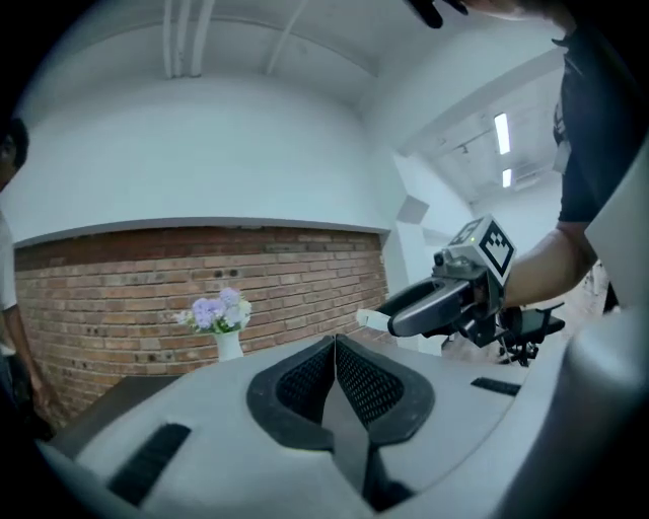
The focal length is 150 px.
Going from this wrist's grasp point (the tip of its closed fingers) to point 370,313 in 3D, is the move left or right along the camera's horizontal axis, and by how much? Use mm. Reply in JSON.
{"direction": "right", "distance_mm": 42}

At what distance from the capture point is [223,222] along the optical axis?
59.9cm

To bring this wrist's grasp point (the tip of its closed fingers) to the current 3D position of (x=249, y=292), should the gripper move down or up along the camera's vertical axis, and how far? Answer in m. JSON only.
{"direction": "down", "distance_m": 0.099}

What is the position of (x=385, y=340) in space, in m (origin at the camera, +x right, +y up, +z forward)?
(0.436, -0.606, 1.050)

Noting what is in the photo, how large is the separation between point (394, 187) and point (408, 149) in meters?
0.480

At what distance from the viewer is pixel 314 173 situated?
2.796 feet

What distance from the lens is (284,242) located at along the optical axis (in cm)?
81.6

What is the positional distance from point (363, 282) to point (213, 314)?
90.6 centimetres

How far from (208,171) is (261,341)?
83.8cm

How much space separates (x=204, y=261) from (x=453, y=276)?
850 mm

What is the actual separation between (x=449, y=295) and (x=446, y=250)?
3.40 inches

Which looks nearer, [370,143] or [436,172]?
[370,143]

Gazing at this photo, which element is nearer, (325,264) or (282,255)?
(282,255)

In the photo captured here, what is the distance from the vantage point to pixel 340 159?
1001 mm

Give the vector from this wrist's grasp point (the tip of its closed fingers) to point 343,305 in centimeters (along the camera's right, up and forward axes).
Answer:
(8.3, -22.6, 81.5)

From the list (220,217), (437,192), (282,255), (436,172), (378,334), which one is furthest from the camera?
(436,172)

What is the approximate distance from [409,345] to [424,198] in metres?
1.200

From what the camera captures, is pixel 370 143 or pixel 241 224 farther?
pixel 370 143

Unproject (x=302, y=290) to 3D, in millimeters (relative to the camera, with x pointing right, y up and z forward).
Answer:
(-140, -162, 815)

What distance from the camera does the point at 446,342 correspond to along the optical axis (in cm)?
149.2

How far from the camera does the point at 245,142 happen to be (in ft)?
2.153

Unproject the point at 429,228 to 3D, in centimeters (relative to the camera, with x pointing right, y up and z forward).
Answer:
(110.1, 35.1, 148.0)

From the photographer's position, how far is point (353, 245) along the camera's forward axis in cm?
106.7

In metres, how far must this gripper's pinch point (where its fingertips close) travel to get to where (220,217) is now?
0.683

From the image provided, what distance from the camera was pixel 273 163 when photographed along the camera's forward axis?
2.364ft

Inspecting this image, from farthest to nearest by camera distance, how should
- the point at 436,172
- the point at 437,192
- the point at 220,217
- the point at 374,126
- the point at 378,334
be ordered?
1. the point at 436,172
2. the point at 437,192
3. the point at 374,126
4. the point at 378,334
5. the point at 220,217

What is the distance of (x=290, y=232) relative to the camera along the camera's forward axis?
846mm
